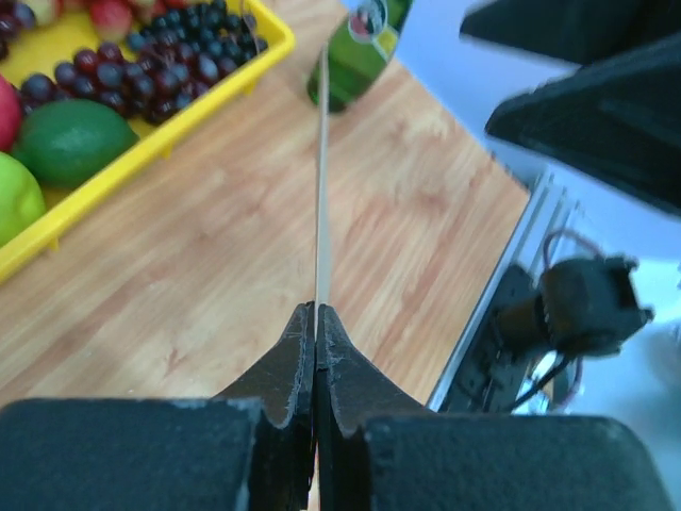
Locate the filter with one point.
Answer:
(322, 181)

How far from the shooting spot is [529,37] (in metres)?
0.24

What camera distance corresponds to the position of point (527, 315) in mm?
476

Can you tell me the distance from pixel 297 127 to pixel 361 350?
0.25 m

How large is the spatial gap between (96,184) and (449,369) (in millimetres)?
367

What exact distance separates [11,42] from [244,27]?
0.20 metres

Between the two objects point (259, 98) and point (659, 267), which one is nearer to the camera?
point (659, 267)

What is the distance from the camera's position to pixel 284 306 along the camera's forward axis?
414 mm

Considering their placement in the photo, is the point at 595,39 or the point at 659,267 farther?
the point at 659,267

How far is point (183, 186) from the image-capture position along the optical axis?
0.41 metres

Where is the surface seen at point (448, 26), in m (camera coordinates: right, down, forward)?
(0.151, -0.322, 0.653)

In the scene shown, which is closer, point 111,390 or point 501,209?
point 111,390

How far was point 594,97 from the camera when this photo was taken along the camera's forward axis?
0.16 m

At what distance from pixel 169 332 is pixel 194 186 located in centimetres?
13.7

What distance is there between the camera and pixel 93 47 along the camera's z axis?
1.363ft

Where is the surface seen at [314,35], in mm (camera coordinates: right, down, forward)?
(-34, -279, 583)

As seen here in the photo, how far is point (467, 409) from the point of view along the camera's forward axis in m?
0.46

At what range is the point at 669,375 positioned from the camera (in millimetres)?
660
